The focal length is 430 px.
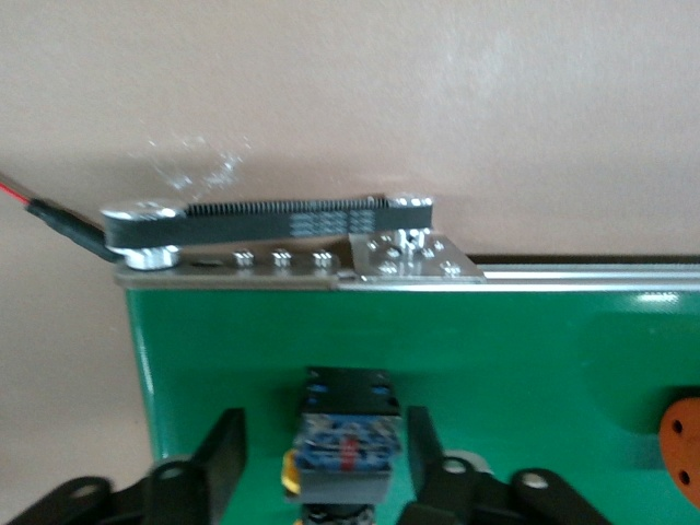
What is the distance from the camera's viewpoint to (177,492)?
10.3cm

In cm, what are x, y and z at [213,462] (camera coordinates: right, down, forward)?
(-4.0, 5.6, 12.1)

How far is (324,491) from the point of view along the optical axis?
0.485 feet

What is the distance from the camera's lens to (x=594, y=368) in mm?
171

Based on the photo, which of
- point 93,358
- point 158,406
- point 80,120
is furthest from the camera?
point 93,358

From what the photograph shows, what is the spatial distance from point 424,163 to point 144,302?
5.47 inches

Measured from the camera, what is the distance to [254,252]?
164 millimetres

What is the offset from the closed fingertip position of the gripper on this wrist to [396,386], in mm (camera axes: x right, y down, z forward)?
(27, -15, 4)

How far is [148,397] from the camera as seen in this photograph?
0.168 m

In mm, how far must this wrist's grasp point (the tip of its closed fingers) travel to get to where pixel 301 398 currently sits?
15

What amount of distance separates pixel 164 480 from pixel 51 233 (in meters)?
0.158

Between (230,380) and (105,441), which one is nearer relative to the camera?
(230,380)

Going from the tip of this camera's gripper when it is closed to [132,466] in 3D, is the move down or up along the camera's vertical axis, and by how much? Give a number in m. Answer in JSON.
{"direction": "down", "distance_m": 0.060}

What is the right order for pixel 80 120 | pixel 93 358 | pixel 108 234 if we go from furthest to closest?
pixel 93 358 > pixel 80 120 > pixel 108 234

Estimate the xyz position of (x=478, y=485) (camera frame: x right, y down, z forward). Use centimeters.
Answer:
(3.3, 5.7, 11.0)

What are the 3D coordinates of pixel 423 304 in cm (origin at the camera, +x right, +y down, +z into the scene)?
(2.6, 1.4, 15.7)

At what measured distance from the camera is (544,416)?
0.578ft

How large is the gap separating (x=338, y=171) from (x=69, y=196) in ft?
0.427

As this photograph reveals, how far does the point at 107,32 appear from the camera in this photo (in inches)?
7.11

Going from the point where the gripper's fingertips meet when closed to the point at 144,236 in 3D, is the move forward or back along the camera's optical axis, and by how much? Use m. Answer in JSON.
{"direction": "back", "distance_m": 0.018}

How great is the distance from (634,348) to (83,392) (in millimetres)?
278

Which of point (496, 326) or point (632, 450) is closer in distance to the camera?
point (496, 326)

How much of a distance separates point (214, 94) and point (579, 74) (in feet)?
0.558

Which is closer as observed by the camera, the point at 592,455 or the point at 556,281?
the point at 556,281

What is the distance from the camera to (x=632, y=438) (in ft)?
0.602

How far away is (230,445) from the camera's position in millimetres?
137

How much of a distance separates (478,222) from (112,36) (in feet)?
0.621
